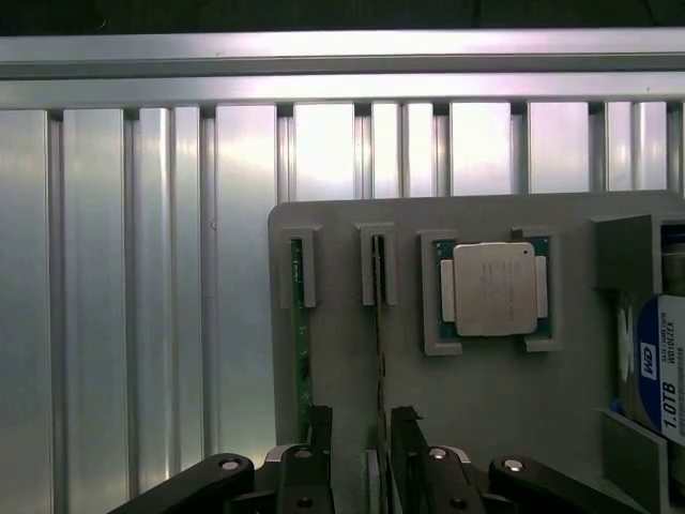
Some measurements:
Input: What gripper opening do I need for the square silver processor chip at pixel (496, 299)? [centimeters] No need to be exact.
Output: About 4 cm.
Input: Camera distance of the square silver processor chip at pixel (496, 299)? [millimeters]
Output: Maybe 193 mm.
